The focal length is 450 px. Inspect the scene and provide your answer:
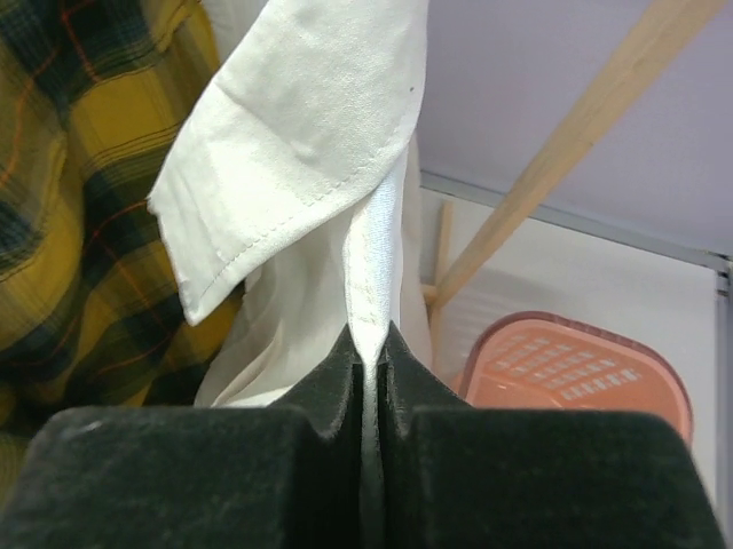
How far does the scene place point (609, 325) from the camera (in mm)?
596

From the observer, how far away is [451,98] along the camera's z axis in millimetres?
521

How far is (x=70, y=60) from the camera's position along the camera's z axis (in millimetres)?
210

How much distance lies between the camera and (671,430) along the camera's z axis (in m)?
0.034

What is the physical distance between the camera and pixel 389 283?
0.118 m

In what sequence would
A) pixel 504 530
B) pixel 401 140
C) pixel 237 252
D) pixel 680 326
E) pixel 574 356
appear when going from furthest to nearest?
1. pixel 680 326
2. pixel 574 356
3. pixel 237 252
4. pixel 401 140
5. pixel 504 530

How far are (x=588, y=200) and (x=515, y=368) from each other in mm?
280

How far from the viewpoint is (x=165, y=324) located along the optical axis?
39.2 centimetres

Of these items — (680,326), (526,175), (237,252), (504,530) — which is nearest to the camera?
(504,530)

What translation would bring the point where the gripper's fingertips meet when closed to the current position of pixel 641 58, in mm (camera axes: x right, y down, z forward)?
(114, -109, 38)

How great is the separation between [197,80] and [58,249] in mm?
127

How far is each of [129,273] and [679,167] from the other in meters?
0.598

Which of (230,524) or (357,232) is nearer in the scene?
(230,524)

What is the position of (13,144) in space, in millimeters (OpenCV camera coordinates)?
(-138, -52, 170)

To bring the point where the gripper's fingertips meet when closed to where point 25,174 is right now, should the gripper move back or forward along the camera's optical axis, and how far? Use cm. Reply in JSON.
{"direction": "forward", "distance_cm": 2.8}

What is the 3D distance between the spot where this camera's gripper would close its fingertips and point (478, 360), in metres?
0.254

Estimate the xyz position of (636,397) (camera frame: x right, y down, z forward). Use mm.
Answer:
(253, 113, 430)

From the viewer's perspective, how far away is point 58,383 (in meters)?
0.299

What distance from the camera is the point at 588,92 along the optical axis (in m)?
0.229

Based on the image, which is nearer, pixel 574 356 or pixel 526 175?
pixel 526 175

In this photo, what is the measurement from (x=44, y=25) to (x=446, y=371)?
481 millimetres

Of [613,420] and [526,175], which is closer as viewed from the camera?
[613,420]

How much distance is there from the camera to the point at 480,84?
0.493 meters

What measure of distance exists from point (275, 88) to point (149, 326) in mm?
328

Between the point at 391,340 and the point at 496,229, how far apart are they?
25.6cm

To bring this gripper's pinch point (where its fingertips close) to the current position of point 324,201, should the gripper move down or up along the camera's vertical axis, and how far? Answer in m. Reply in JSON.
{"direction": "up", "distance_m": 0.037}

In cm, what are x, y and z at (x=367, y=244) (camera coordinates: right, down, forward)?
(-0.2, -0.9, 11.6)
